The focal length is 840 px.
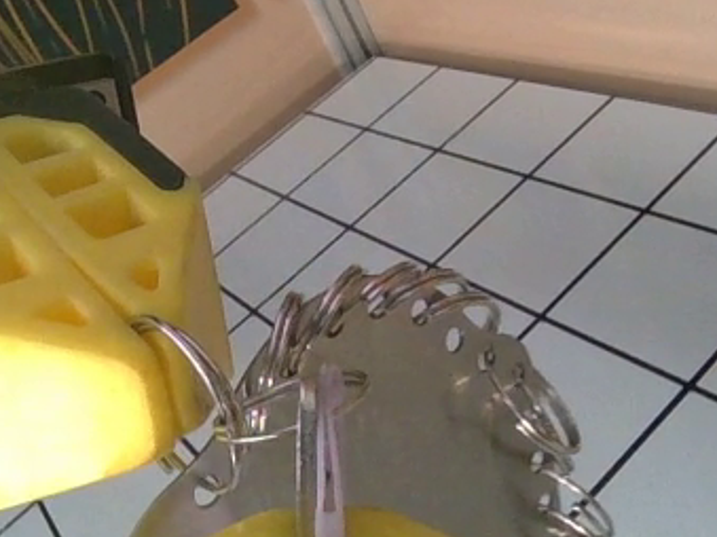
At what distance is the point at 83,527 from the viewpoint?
0.53 m

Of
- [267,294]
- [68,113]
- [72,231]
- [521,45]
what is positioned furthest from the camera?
[521,45]

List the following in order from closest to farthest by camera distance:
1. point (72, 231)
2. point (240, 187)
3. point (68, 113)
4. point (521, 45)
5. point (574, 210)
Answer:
point (72, 231) < point (68, 113) < point (574, 210) < point (521, 45) < point (240, 187)

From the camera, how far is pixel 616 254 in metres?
0.51

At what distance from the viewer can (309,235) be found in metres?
0.67

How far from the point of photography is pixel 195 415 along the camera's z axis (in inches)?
4.01

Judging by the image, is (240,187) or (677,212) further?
(240,187)

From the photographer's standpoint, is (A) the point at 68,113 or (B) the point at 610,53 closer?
(A) the point at 68,113

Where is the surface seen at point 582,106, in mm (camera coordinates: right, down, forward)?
(170, -123, 643)

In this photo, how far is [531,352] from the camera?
486 millimetres

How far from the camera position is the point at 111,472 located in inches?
4.01

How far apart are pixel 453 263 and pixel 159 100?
38.6cm

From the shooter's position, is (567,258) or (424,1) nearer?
(567,258)

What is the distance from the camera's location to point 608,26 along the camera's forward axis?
0.63 meters

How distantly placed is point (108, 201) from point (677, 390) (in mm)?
371

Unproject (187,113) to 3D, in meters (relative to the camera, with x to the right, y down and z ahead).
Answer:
(-0.173, -0.156, 0.828)

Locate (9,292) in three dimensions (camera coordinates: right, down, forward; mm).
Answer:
(-44, 3, 102)

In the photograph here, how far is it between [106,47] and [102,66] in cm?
63.2

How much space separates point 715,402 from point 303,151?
463 millimetres

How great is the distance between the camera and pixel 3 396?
98 millimetres

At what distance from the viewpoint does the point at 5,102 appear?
0.463 ft
